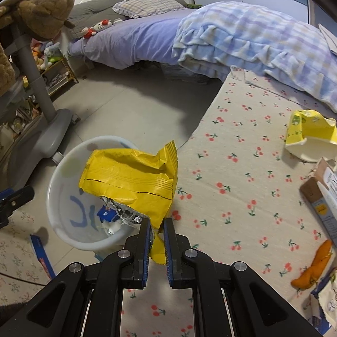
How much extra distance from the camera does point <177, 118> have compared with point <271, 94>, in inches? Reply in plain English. That's about 17.1 in.
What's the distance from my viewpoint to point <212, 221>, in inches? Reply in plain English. It's 6.3 in away.
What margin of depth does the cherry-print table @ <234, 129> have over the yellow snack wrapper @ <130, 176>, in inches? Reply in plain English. Approximately 3.2 in.
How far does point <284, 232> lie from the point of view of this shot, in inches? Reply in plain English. It's about 5.4 in away.
